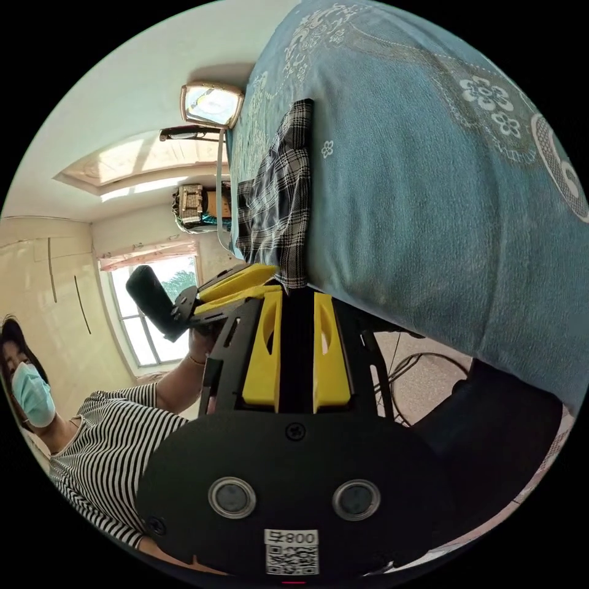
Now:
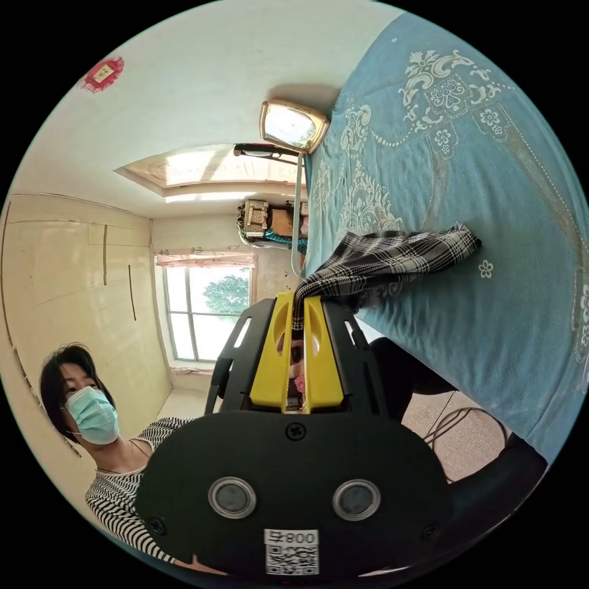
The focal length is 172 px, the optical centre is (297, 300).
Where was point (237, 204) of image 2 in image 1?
[171, 191]
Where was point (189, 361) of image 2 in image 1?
[152, 365]
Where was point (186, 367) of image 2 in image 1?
[150, 373]
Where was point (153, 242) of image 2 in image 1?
[95, 247]
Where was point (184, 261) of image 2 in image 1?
[127, 261]
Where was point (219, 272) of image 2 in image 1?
[163, 266]
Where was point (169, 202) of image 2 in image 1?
[104, 200]
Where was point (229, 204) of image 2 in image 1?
[163, 193]
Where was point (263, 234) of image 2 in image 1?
[199, 218]
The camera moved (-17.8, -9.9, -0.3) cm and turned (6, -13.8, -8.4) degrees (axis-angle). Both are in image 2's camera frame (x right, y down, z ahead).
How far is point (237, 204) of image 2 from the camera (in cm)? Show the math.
In image 1: (171, 191)
Lens distortion: too large to triangulate
Depth by eye: about 262.3 cm
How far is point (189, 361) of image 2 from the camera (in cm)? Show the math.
In image 1: (152, 365)
Lens distortion: too large to triangulate
Depth by eye: about 417.5 cm
